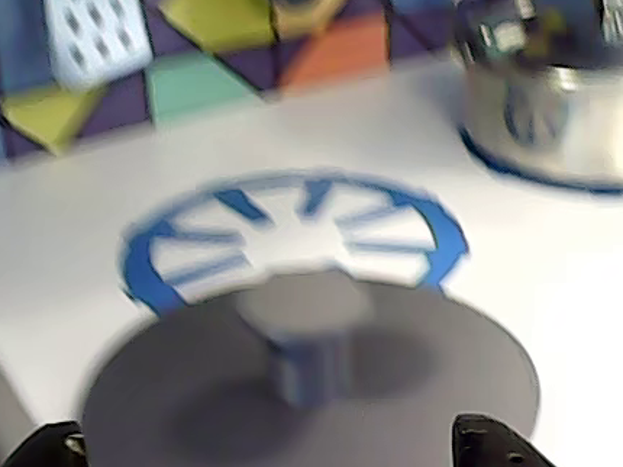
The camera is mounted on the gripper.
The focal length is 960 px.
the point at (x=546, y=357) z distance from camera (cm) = 21
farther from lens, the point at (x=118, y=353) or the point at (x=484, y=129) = point at (x=484, y=129)
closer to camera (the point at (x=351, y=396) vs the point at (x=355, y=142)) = point at (x=351, y=396)
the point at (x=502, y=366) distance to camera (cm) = 20
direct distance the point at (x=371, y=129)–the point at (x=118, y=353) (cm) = 16
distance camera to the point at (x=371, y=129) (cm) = 34
